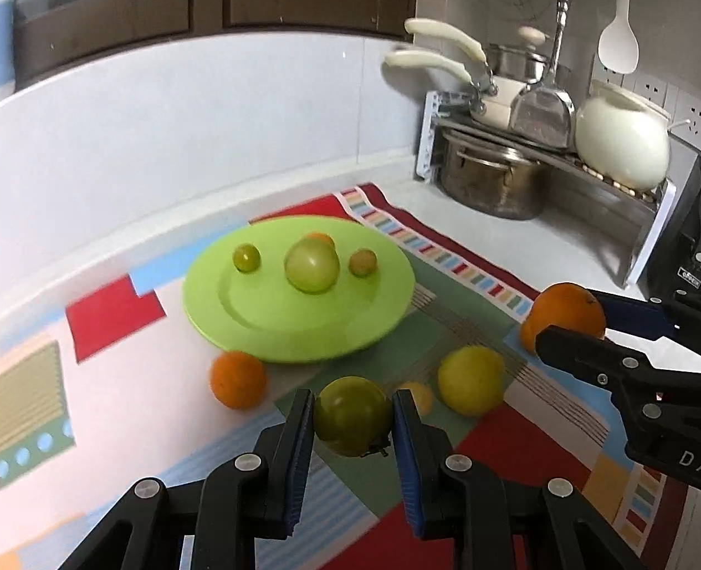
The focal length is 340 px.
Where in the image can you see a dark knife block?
(672, 254)

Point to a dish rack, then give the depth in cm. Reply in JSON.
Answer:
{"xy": [589, 175], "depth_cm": 35.2}

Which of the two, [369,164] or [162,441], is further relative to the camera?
[369,164]

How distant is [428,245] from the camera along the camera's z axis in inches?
16.09

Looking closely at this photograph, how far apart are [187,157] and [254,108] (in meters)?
0.097

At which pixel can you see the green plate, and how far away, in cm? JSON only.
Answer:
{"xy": [257, 319], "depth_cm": 28.9}

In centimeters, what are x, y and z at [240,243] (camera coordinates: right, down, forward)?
(-12.3, -4.7, 36.5)

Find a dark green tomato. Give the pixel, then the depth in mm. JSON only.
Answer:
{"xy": [352, 414], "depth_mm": 101}

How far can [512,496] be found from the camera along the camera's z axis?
0.062 metres

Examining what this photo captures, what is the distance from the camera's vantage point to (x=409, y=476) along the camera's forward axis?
76mm

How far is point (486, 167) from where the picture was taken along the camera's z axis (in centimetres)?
45.3

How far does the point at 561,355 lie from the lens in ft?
0.411

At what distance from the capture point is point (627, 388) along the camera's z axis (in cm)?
8.8

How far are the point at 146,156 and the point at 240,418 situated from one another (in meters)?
0.279

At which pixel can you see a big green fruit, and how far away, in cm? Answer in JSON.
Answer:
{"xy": [311, 267], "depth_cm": 29.5}

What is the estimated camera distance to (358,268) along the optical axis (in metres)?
0.331

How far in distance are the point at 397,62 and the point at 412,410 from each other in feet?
1.555

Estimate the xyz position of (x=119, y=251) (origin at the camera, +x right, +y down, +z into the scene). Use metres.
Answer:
(-0.248, -0.041, 0.306)

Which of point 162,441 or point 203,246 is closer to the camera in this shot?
point 162,441

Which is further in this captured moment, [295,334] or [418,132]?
[418,132]

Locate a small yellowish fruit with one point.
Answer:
(420,397)

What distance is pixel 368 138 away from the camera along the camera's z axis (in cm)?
49.6

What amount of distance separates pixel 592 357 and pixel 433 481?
0.090 metres
